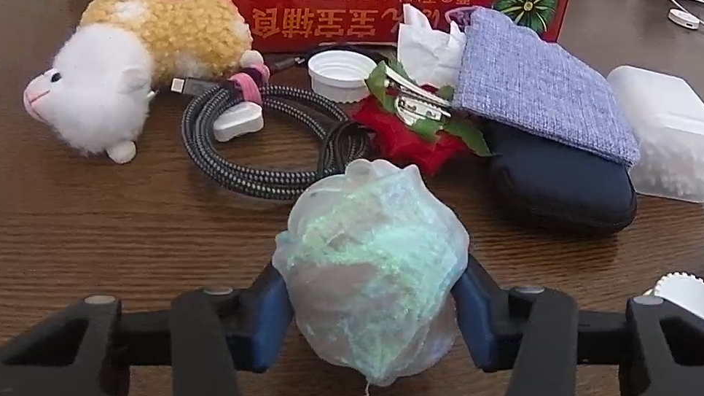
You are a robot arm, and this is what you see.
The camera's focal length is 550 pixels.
If the purple pouch stays put, does the crumpled translucent plastic bag at (374,272) need a nudge closer to the camera or farther from the camera to meet it? farther
If the navy case at (563,184) were picked up and set down at the plush hamster, which way would it have moved across the image: left or right? left
Horizontal position check: is the crumpled translucent plastic bag at (374,272) right or left of the plush hamster in the image? right
what sideways direction should the purple pouch move in to be centred in the image horizontally? left
Is the width of the crumpled translucent plastic bag at (374,272) too great for fingers that open to 3 centimeters? yep
